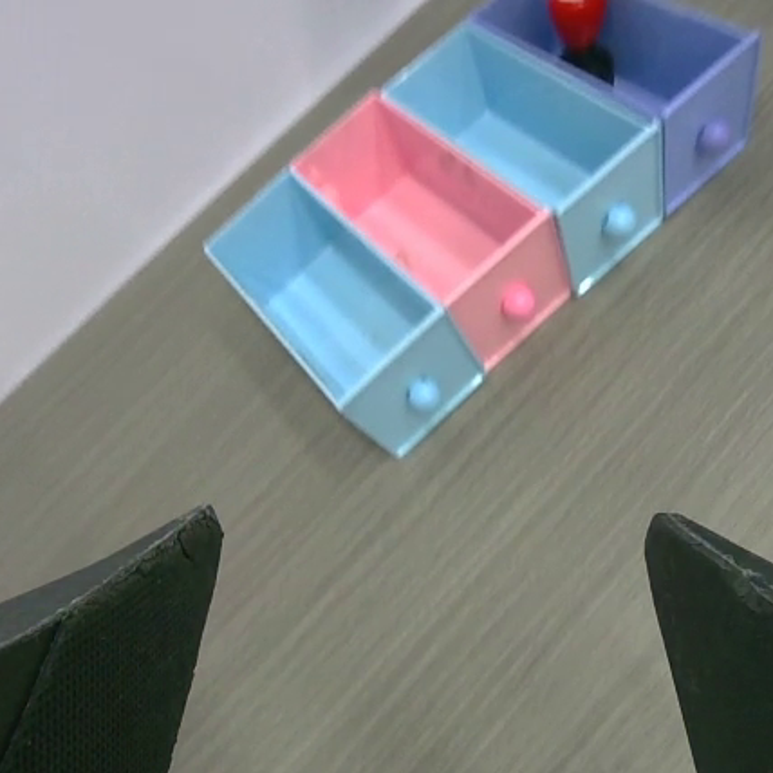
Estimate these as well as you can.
so is the light blue box @ column 582, row 154 left of the tool tip or what
Yes or no? Answer: no
Tell me if the purple box @ column 685, row 64 is further right than the fingers. Yes or no? Answer: yes
What is the forward (approach-axis) distance from the jaw tips to the purple box @ column 685, row 64? (in centimeters) A rough figure will do. Reply in plain English. Answer: Close to 36 centimeters.
Along the approach direction, how far must the gripper still advance to reach the light blue box @ column 582, row 154? (in centimeters) A rough figure will do. Reply in plain English. Answer: About 34 centimeters along the axis.
